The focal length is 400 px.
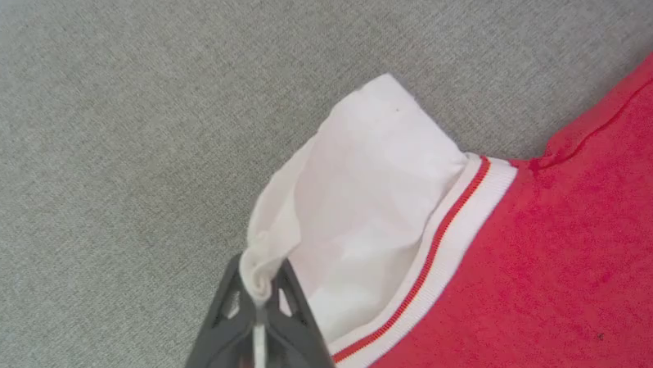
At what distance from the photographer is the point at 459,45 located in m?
0.20

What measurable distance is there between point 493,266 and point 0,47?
0.888ft

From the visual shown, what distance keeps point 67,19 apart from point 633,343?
0.31m

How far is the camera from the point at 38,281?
17.9cm

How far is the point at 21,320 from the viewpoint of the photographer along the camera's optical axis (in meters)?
0.18

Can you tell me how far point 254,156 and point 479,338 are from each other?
13.0 centimetres

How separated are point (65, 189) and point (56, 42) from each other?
79 millimetres

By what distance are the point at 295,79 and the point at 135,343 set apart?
150 mm

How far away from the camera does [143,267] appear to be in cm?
18.3

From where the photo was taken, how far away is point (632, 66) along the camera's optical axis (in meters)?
0.21

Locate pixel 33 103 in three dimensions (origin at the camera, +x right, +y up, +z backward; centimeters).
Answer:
(-15.1, 4.2, -18.9)

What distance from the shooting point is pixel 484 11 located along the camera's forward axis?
0.21m

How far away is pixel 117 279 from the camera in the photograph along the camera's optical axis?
0.597 ft

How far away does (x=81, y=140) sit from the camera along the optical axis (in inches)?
7.39

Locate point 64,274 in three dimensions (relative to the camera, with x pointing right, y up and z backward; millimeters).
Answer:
(-129, -44, -180)

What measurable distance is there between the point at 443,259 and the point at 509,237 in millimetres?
32

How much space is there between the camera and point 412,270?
0.593 ft

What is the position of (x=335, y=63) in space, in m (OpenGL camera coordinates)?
(0.004, 0.059, -0.201)
